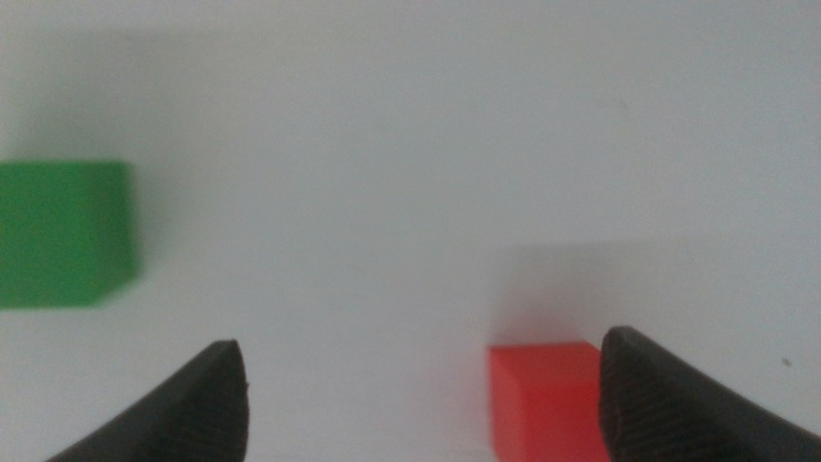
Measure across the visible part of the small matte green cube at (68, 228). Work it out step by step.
True span: about 5.0 cm
Opposite edges: (68, 162), (68, 306)
Span in pixels = 306 - 162 = 144 px
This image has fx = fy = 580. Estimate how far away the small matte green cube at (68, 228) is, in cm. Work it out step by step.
Depth = focal length * true span / span in pixels = 580 * 5.0 / 144 = 20.1 cm
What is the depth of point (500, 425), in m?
0.262
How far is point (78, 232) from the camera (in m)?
0.205
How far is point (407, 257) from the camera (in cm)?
26.9
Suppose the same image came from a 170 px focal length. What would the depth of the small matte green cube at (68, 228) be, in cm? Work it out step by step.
Depth = focal length * true span / span in pixels = 170 * 5.0 / 144 = 5.9 cm
